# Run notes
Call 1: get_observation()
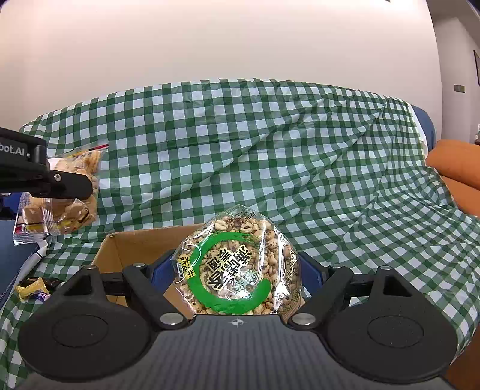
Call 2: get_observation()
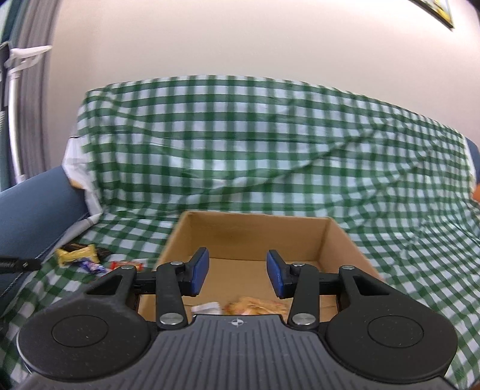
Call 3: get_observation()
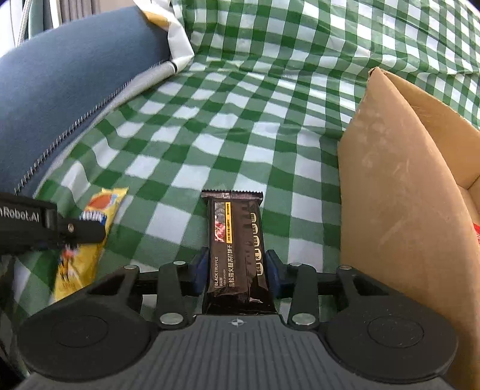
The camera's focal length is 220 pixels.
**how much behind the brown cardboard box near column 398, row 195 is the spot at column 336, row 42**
21.5 cm

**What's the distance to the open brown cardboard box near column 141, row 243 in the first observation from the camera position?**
40.1 cm

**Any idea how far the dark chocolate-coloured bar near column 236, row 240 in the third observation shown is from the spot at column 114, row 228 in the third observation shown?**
11.6 cm

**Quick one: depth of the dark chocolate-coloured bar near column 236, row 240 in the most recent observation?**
14.4 cm

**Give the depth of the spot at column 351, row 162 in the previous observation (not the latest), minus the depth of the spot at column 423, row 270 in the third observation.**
57.8 cm

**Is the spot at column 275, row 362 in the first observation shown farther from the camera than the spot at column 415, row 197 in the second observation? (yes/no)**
no

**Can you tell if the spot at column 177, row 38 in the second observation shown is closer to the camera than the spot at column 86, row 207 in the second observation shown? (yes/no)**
no

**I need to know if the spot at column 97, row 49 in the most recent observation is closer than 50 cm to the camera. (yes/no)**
yes

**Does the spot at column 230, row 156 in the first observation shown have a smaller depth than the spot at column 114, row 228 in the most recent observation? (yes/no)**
no

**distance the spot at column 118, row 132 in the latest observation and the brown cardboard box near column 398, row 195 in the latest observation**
31.7 cm

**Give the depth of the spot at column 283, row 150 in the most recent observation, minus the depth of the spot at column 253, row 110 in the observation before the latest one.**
-36.1 cm

